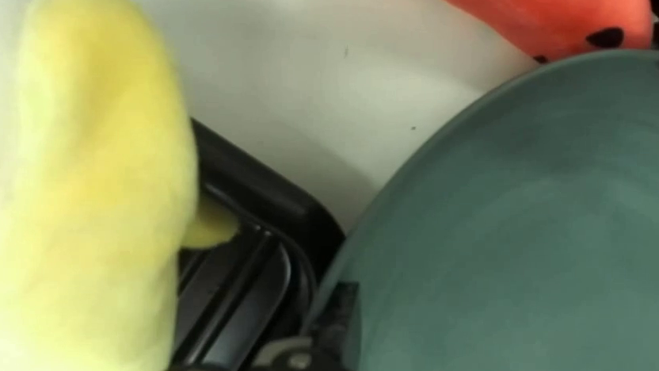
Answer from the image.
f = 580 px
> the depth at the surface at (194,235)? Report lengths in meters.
The camera is 0.173 meters from the surface at (194,235).
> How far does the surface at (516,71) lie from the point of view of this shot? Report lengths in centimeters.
It's about 20.7 centimeters away.
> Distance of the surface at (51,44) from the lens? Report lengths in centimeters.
10.7 centimeters.
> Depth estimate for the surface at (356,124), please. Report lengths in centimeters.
About 19.9 centimeters from the camera.
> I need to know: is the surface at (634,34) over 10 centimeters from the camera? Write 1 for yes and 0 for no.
1
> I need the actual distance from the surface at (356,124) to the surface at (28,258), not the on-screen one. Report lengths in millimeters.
Roughly 111 millimeters in a straight line.
